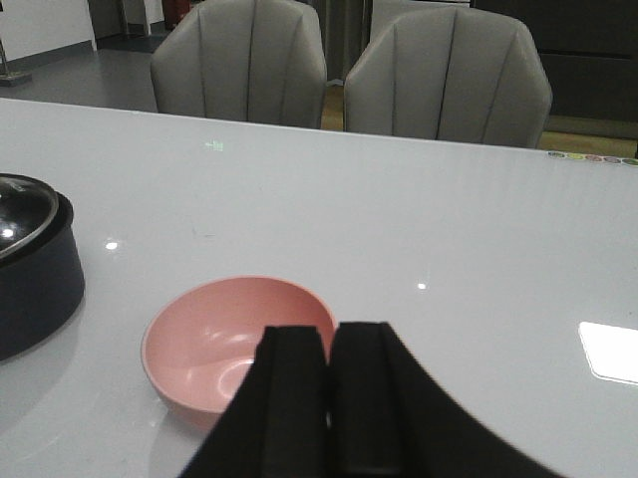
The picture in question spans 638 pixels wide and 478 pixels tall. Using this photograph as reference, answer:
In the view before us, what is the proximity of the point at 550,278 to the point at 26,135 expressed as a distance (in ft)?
2.779

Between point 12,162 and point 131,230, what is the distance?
1.044ft

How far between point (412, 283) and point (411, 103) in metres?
0.862

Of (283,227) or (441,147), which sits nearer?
(283,227)

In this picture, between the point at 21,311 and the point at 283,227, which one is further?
the point at 283,227

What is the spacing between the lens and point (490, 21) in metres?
1.194

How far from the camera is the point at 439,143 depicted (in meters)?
0.848

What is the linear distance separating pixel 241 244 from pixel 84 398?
0.768 ft

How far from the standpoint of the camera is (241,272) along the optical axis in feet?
1.665

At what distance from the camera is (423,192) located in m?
0.679

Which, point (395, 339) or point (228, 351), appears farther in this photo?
point (228, 351)

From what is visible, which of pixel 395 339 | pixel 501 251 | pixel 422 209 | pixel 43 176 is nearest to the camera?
pixel 395 339

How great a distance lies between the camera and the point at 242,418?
0.079 m

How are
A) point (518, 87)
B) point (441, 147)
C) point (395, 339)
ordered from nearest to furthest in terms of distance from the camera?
point (395, 339) < point (441, 147) < point (518, 87)

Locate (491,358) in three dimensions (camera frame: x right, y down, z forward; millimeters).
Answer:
(140, 108, 408)

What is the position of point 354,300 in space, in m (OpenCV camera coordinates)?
(0.030, 0.069, 0.471)

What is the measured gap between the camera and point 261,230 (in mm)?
583

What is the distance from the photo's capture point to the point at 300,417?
82mm

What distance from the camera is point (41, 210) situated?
0.425m

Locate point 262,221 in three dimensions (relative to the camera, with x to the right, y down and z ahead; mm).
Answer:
(-74, -9, 602)

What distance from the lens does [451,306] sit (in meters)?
0.467

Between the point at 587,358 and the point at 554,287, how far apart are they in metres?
0.098

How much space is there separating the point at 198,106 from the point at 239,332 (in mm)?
1070
